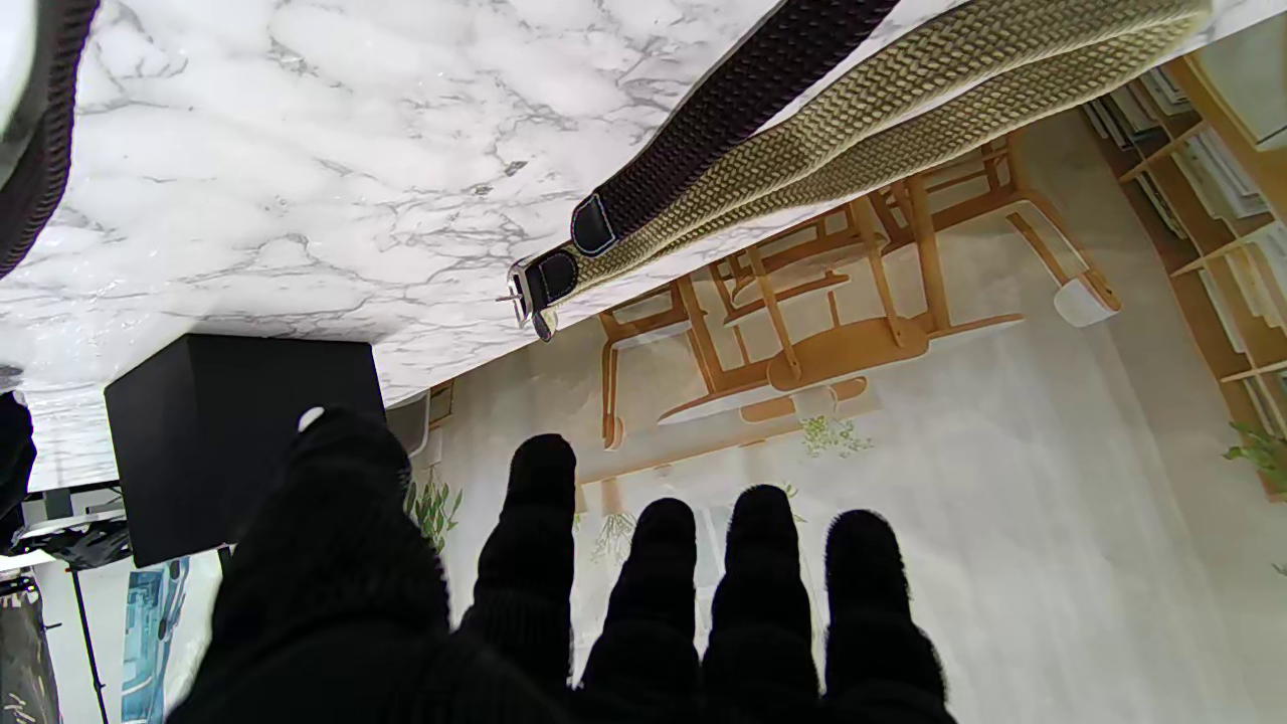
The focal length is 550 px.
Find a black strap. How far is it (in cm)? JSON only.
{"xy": [810, 33], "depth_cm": 19.9}
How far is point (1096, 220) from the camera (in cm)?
56.5
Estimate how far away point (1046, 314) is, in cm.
57.0
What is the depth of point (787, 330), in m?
0.68
